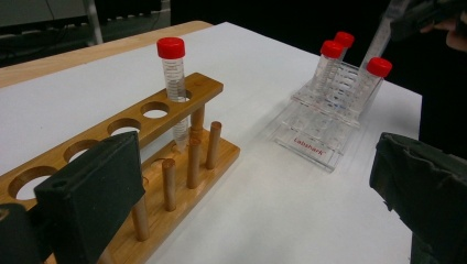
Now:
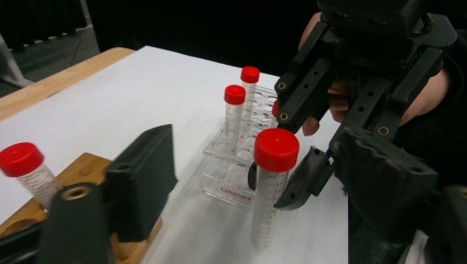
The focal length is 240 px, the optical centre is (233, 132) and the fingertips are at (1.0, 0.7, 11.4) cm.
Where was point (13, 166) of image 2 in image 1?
[166, 48]
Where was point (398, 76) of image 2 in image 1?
out of view
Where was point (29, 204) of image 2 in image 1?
[160, 92]
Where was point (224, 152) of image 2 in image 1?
[310, 100]
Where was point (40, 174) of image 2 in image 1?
[180, 65]
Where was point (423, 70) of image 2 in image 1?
out of view
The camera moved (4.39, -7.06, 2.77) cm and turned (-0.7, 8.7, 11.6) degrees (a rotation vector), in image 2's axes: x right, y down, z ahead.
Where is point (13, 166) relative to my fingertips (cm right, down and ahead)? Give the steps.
Match in image 1: (166, 48)
Lens distortion: small
Without the rotation = (166, 48) rotated by (0.7, -8.7, -11.6) degrees = (107, 59)
Shift in y = 59 − 166 = -107 px
Pixels from centre = 59 − 132 = -73 px
Depth = (focal length × move down − pixels from centre × move ahead) ÷ shift = (240 × (-7.06) − (-73) × 2.77) ÷ (-107) = (-1694.4 − (-202.21)) ÷ (-107) = -1492.19 ÷ (-107) = 13.9 cm
Right of the camera ≈ -12.9 cm
Down from the camera ≈ 2.0 cm
Offset = (right, down, depth) − fingertips = (-12.9, 2.0, 13.9) − (1.0, 0.7, 11.4) = (-13.9, 1.3, 2.5) cm
If I closed now, would that point be between the fingertips? no
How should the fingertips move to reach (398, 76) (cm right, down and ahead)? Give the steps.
Match in image 1: out of view, so can't triangulate
Depth by eye ≈ 13.1 cm
Right of the camera = (x − centre x) × depth ÷ focal length = (398 − 233) × 13.1 ÷ 240 = 9.0 cm
Down from the camera = (y − centre y) × depth ÷ focal length = (76 − 132) × 13.1 ÷ 240 = -3.1 cm
Offset = (right, down, depth) − fingertips = (9.0, -3.1, 13.1) − (1.0, 0.7, 11.4) = (8.0, -3.8, 1.7) cm
If I closed now, would that point be between the fingertips? no
